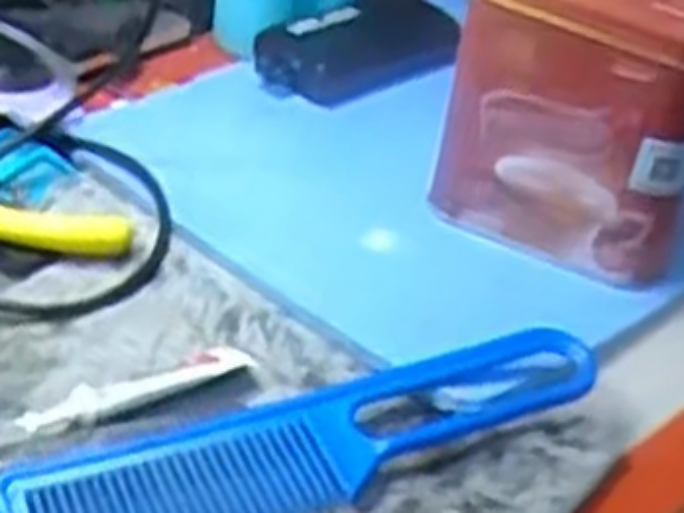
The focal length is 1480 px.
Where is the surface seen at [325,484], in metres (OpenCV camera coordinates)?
(-0.005, 0.065, 0.427)

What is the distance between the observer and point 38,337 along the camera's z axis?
470 millimetres

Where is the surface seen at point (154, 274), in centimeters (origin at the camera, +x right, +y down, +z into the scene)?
(-6.4, 0.6, 50.1)

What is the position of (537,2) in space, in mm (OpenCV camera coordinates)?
(64, -83, 490)

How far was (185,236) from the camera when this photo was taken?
0.514 meters

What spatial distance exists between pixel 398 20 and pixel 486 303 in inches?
6.16

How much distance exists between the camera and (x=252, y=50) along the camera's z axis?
0.641m

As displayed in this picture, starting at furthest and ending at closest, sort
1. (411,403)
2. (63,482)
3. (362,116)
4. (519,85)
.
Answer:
(362,116) > (519,85) > (411,403) > (63,482)

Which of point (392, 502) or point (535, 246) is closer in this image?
point (392, 502)

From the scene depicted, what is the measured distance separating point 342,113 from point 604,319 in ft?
0.474

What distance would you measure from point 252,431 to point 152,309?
71 millimetres

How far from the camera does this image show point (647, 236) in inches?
20.63

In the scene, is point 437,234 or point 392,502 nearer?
point 392,502

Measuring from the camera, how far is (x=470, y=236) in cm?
55.2

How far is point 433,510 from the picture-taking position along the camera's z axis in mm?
432

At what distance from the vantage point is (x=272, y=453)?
436 mm

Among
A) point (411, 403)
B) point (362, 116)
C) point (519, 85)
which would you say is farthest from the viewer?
point (362, 116)

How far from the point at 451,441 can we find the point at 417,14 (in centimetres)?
25.3

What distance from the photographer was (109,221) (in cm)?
50.8

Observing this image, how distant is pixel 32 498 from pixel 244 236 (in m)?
0.151

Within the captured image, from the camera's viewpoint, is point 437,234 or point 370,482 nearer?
point 370,482

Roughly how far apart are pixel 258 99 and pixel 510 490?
0.230 m

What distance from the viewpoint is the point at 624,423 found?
0.488m
